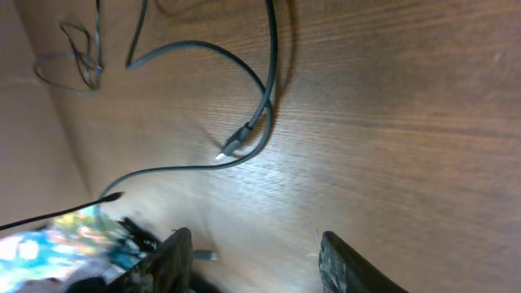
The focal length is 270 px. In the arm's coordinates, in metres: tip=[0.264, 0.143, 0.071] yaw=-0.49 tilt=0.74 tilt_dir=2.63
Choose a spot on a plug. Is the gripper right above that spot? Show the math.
Plug: at (234, 142)
Spot straight below the gripper: (357, 164)
Offset right in the picture ≈ -0.106 m
Offset up in the picture ≈ -0.019 m (as if seen from straight overhead; perspective puts the point's pixel above the landing spot)
Picture right, in the arm's axes = (cos(yaw), sin(yaw)) = (cos(-0.49), sin(-0.49)) = (0.882, -0.471)
Picture up, in the arm's axes = (-sin(yaw), cos(yaw)) = (0.471, 0.882)
Move = offset right × picture right + offset up × picture up = -0.106 × (0.882, -0.471) + (-0.019) × (0.471, 0.882) = (-0.102, 0.033) m
Target = tip + move = (0.264, 0.143) + (-0.102, 0.033) = (0.162, 0.176) m
Distance to move = √((-0.102)² + 0.033²) = 0.107 m
Lined up (within 0.02 m)? 0.107 ≥ 0.02, so no
